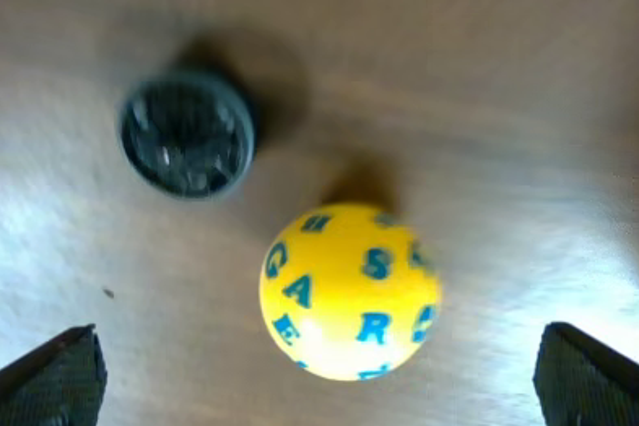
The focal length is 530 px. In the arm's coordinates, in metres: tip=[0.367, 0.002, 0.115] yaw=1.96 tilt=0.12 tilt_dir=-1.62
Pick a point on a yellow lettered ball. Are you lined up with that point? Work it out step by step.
Yellow lettered ball: at (348, 277)
Where the gripper would land: (356, 127)
Gap right in the image ≈ 0.002 m
Gap up in the image ≈ -0.033 m
Image right, in the arm's axes = (cos(yaw), sin(yaw)) = (cos(1.96), sin(1.96)) = (-0.379, 0.925)
Image up, in the arm's axes = (-sin(yaw), cos(yaw)) = (-0.925, -0.379)
Move = gap right * image right + gap up * image up = 0.002 * (-0.379, 0.925) + (-0.033) * (-0.925, -0.379) = (0.030, 0.014) m
New position = tip + move = (0.367, 0.002) + (0.030, 0.014) = (0.397, 0.016) m
Length of the move = sqrt(0.030^2 + 0.014^2) = 0.033 m
Lined up (within 0.02 m)? 0.033 >= 0.02, so no
